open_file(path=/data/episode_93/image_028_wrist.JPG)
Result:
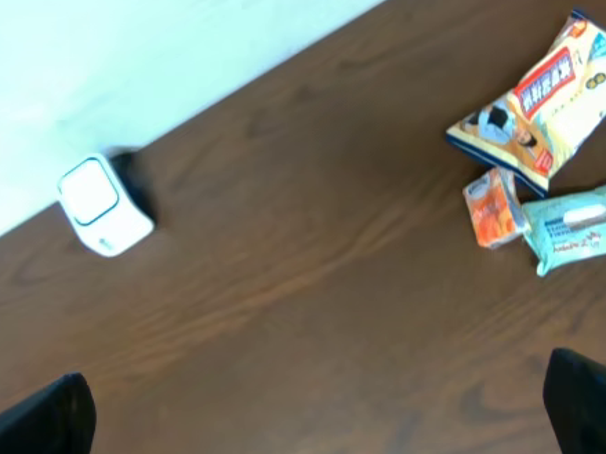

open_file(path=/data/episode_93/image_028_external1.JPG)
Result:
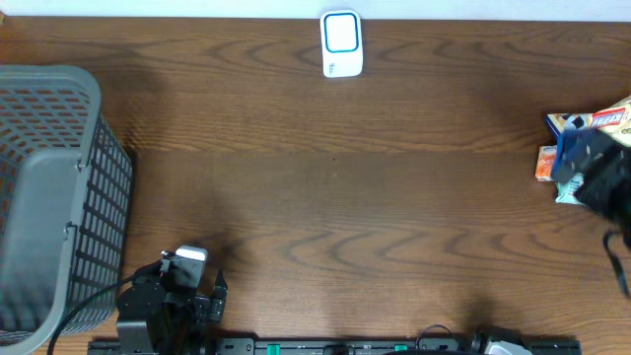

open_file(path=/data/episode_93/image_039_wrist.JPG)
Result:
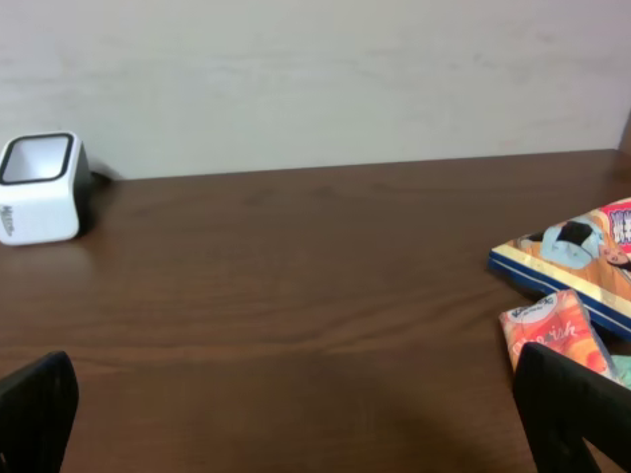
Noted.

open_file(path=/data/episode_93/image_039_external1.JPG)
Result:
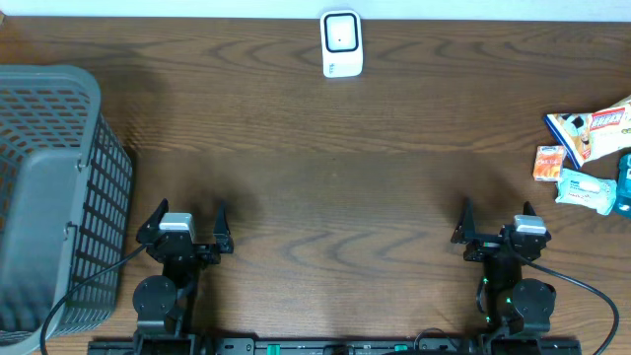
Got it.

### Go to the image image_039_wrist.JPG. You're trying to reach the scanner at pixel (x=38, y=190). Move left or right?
left

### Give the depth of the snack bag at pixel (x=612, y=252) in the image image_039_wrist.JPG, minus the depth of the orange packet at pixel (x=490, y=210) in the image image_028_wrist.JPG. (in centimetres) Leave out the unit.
-16.6

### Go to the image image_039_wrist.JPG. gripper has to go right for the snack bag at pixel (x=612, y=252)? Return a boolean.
True

